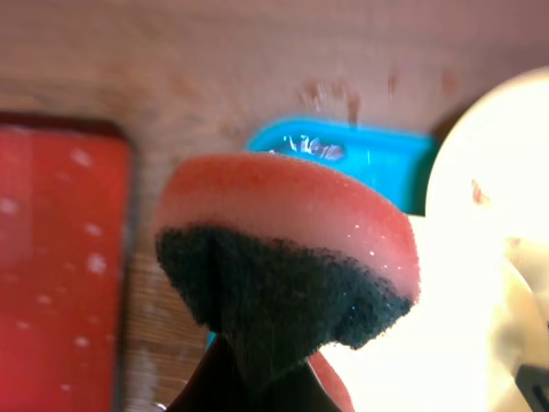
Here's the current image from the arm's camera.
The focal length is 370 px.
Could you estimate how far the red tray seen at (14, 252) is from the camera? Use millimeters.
Looks like 293 millimeters.
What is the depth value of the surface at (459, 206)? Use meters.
Approximately 0.300 meters.
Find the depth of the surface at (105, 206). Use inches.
About 11.6 inches.
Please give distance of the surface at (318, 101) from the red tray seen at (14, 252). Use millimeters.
approx 280 millimeters
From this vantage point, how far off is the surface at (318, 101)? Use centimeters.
I'd say 30.8 centimeters.
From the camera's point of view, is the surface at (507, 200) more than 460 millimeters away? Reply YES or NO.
NO
